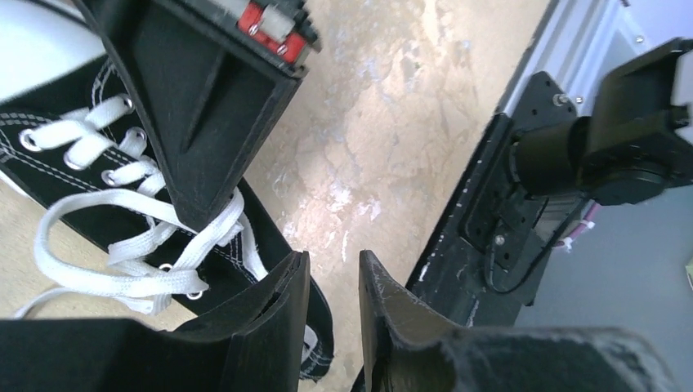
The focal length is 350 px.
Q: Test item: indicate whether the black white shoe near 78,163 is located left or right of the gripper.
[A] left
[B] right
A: A
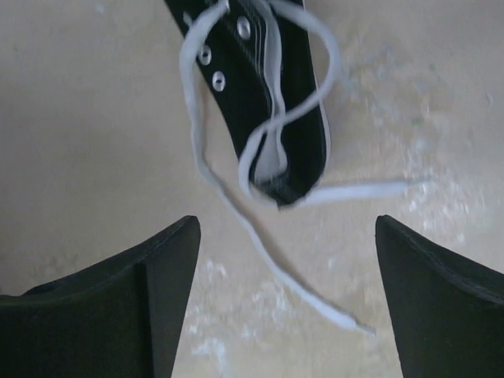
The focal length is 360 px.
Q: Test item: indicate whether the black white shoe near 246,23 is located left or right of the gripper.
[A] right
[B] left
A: B
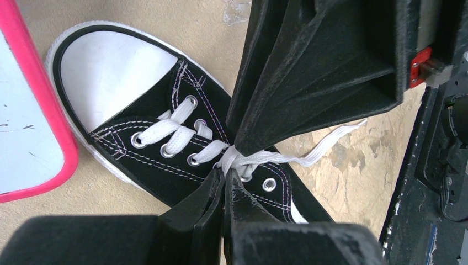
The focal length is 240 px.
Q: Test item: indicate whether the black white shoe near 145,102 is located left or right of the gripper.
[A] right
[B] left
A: B
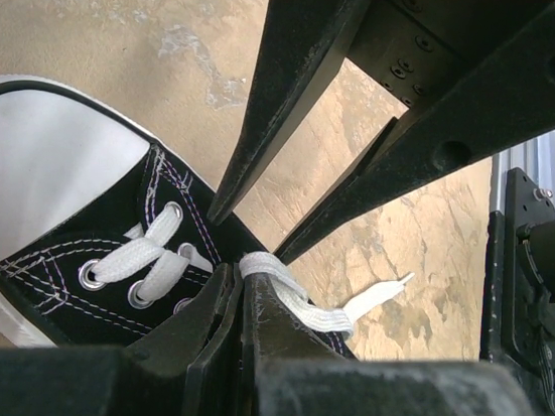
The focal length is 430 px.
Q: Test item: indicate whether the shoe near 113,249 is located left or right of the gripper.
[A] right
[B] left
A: B
